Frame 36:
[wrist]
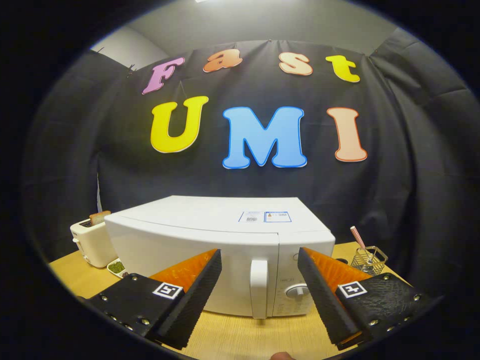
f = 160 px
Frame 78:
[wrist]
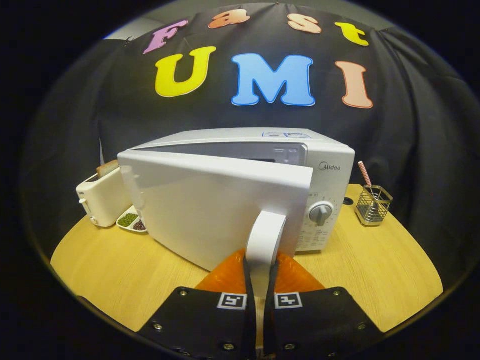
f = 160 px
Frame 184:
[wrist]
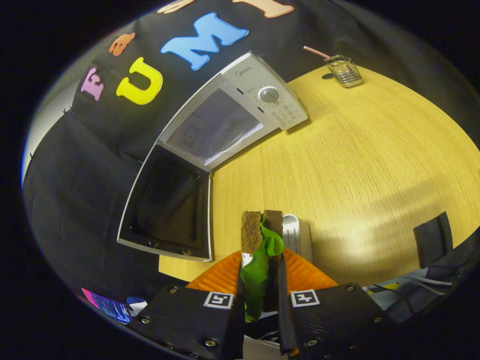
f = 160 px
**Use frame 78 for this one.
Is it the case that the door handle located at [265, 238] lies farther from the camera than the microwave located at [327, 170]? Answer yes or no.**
No.

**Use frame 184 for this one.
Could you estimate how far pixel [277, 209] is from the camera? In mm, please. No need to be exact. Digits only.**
326

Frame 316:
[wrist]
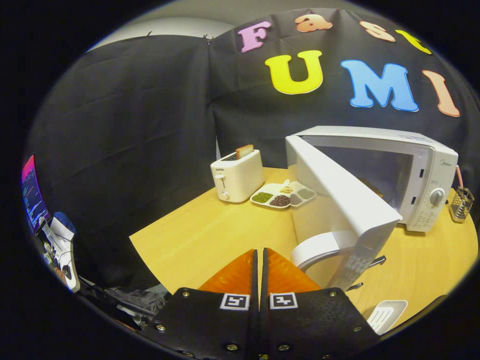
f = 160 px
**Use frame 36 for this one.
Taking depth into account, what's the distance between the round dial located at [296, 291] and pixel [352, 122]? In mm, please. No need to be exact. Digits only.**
748

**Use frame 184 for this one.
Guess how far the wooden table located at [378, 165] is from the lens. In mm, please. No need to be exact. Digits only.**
206

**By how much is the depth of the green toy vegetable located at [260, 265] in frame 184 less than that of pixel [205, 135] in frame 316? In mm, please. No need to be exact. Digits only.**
924

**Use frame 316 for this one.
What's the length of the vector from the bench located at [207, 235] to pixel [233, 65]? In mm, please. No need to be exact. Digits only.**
1087

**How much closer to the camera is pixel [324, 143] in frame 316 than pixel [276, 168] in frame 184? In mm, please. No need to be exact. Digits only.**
76

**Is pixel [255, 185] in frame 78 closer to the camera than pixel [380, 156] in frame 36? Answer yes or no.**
Yes.

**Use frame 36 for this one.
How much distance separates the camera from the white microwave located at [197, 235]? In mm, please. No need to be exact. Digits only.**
184

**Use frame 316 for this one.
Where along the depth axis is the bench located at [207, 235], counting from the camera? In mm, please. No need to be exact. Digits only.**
436

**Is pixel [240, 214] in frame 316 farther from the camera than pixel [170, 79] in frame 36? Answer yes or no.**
No.

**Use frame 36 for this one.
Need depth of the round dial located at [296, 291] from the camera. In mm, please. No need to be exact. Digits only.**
161

